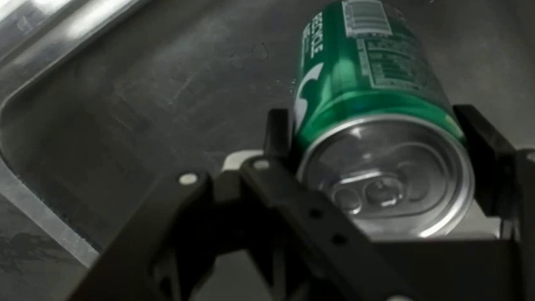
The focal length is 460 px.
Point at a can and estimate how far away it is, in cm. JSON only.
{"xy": [379, 139], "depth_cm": 13.5}
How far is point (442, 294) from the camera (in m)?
0.08
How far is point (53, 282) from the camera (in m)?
0.59
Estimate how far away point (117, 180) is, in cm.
41.1
